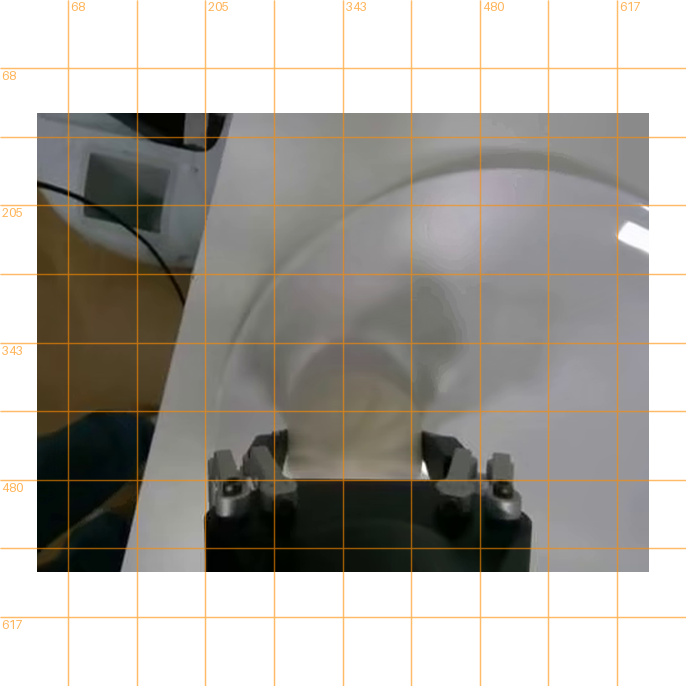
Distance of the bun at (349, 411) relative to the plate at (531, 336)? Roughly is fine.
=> approx 11cm
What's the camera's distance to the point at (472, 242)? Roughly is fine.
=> About 23cm.
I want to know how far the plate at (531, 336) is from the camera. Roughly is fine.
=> 24cm from the camera.
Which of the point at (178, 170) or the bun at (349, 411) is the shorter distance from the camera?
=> Going with the bun at (349, 411).
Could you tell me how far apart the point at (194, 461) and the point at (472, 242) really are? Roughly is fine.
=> 22cm or so.
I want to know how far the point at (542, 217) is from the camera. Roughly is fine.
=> The point at (542, 217) sits about 23cm away.
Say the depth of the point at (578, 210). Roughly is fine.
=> I'd estimate 22cm.
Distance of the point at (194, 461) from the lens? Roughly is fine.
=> About 26cm from the camera.
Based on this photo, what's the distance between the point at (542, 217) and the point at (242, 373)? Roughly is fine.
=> 19cm
